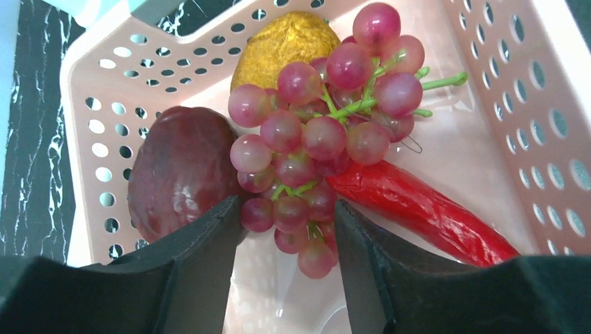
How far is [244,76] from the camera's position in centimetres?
16.2

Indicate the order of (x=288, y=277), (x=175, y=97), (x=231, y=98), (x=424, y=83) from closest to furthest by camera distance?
(x=231, y=98), (x=424, y=83), (x=288, y=277), (x=175, y=97)

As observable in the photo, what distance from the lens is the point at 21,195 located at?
357 millimetres

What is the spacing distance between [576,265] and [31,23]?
51.3 cm

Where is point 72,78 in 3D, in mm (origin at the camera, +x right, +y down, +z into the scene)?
(-123, -51, 167)

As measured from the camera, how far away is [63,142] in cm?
32.0

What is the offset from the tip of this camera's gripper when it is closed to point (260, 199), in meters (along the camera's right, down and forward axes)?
(-0.013, -0.003, 0.002)

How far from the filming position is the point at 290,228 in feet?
0.477

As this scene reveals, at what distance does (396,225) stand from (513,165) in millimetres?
60

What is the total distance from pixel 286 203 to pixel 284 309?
0.087 m

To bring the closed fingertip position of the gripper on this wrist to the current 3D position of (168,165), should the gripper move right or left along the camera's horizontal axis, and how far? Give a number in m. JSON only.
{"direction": "left", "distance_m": 0.058}

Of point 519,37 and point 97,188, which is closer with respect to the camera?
point 519,37

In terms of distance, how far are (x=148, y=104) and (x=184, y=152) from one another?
80 mm

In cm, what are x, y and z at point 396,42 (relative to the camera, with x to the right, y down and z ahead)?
(4.5, -5.3, 12.6)

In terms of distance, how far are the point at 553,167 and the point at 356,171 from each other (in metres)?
0.072

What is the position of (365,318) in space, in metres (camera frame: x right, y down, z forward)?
(0.024, 0.047, 0.095)

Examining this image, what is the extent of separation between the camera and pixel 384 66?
5.10 inches

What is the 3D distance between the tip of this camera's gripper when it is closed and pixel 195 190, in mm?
44

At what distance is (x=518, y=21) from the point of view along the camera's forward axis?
89mm

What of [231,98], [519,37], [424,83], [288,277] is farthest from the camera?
[288,277]

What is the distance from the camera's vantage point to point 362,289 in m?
0.097

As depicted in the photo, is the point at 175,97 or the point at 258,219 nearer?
the point at 258,219

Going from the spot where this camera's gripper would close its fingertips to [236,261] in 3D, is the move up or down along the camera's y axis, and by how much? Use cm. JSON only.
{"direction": "down", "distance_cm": 4.7}

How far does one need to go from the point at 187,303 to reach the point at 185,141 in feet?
0.300

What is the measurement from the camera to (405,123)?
13.3 centimetres

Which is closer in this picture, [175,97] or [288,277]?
[288,277]

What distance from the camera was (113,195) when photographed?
0.562 ft
